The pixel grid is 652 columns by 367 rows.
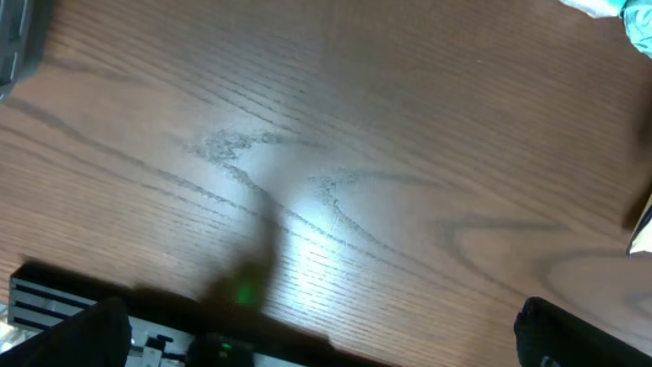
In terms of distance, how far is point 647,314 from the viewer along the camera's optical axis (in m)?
0.38

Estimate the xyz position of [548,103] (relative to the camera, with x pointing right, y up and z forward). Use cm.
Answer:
(16.9, 6.1, 30.4)

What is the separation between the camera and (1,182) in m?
0.34

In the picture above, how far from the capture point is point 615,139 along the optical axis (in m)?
0.31

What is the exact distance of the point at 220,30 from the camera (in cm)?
28.9

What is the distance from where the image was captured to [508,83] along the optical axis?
299 mm

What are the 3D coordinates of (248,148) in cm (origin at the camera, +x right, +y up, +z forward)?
(-6.3, 2.8, 32.5)

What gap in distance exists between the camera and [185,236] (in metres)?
0.36

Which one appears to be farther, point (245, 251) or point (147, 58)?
point (245, 251)

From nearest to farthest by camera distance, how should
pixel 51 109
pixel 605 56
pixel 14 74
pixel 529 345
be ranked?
1. pixel 529 345
2. pixel 14 74
3. pixel 605 56
4. pixel 51 109

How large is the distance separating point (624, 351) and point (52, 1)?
1.197 ft

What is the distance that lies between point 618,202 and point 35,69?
481mm

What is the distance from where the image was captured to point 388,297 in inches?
14.89

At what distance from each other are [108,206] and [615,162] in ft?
1.40

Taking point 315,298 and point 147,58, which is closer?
point 147,58

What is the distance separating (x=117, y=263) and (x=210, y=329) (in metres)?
0.11

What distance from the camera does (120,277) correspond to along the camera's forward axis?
1.242 feet

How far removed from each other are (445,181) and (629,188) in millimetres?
151

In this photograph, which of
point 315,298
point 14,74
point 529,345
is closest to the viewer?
point 529,345

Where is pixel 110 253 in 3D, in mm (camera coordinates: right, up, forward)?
(-201, -65, 368)

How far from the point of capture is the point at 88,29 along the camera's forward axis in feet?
0.95

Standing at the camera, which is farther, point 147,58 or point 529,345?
point 147,58

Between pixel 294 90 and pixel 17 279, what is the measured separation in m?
0.31
